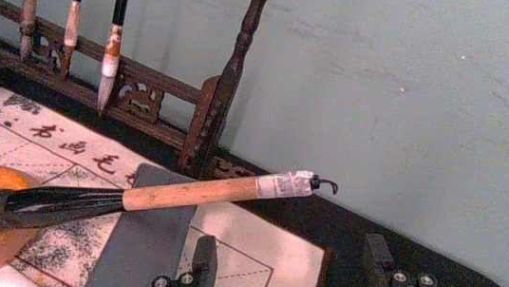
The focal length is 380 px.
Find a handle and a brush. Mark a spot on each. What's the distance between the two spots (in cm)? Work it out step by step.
Handle: pixel (290, 184), depth ≈ 21.3 cm
Brush: pixel (1, 209), depth ≈ 22.0 cm
Offset across the image ≈ 17.2 cm
Depth offset = 22.0 - 21.3 = 0.7 cm
Total distance = √(offset across the image² + depth offset²) = √(17.2² + 0.7²) = 17.2 cm
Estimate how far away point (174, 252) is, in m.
0.22
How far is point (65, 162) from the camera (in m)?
0.34
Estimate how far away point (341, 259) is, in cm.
36.3
